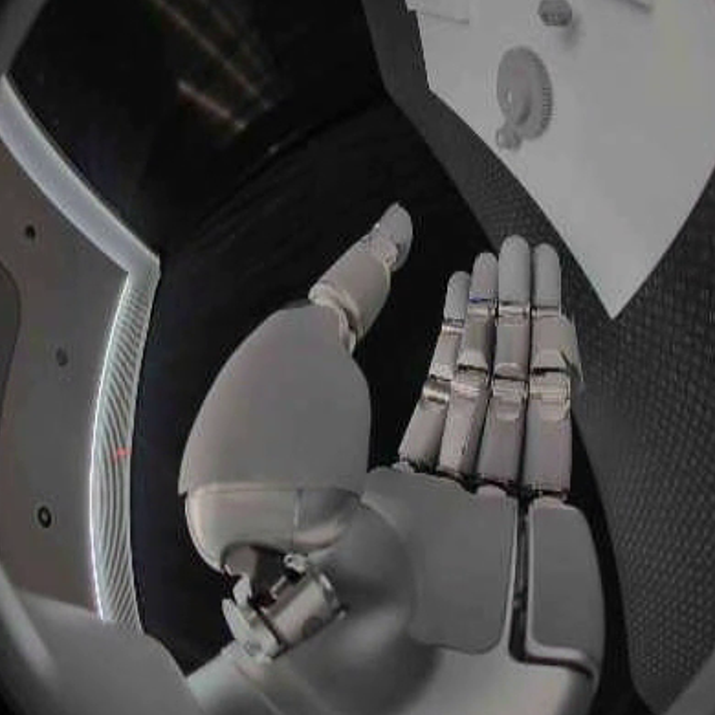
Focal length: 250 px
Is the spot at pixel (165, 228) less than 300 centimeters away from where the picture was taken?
yes
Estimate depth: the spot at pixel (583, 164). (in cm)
Depth: 10 centimeters.
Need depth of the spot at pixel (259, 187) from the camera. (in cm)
About 153 centimeters from the camera.
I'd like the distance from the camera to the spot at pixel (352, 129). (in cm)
143 centimeters, roughly.
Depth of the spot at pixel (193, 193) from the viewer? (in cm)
142 centimeters from the camera.
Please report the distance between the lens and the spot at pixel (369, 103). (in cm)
The depth is 136 centimeters.
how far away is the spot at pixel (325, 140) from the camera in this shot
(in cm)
147 centimeters from the camera.
